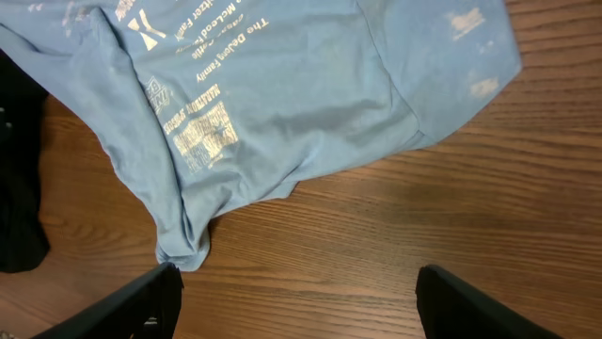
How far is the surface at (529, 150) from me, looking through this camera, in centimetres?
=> 24 cm
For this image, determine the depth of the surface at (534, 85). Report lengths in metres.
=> 0.23 m
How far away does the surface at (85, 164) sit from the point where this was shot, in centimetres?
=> 45 cm
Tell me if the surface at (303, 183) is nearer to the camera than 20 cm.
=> no
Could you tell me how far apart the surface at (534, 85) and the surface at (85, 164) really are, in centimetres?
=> 54 cm
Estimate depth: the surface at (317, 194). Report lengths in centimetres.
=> 31 cm
